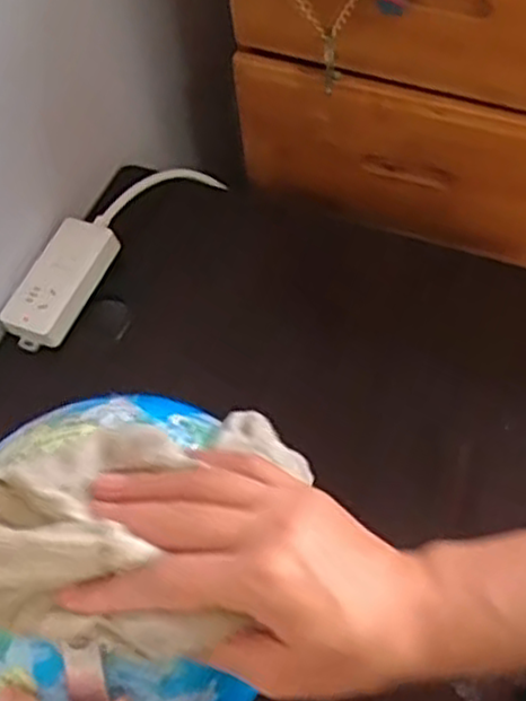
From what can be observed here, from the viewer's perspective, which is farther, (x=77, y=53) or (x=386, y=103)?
(x=77, y=53)

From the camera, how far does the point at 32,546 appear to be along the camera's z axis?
1.116 feet

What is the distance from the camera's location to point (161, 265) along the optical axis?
0.774 meters

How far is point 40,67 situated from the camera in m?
0.785

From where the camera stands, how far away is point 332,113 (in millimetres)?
752

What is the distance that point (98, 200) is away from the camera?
2.766 ft

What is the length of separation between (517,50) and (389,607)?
48.9cm

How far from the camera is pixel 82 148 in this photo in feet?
2.700

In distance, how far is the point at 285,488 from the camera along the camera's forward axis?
372 millimetres

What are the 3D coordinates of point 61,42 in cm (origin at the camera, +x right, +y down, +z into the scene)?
(-20.3, -31.3, 78.4)

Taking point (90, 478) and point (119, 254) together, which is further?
point (119, 254)

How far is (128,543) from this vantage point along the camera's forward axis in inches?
13.51

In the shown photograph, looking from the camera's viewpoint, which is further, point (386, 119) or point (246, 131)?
point (246, 131)

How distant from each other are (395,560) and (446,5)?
46.3 cm

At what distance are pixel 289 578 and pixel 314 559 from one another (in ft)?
0.051

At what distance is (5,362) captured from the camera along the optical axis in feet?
2.445

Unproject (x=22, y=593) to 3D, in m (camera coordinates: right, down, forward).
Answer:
(-0.097, 0.098, 0.350)

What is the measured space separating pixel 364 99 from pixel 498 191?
0.171 meters

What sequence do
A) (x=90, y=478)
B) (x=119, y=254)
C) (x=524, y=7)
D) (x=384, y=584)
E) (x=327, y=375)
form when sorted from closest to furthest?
(x=384, y=584) → (x=90, y=478) → (x=524, y=7) → (x=327, y=375) → (x=119, y=254)

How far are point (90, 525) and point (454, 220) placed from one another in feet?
1.967

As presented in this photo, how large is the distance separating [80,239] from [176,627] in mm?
495

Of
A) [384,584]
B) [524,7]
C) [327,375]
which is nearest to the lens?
[384,584]

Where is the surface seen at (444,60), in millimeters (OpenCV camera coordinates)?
(161, -259, 654)
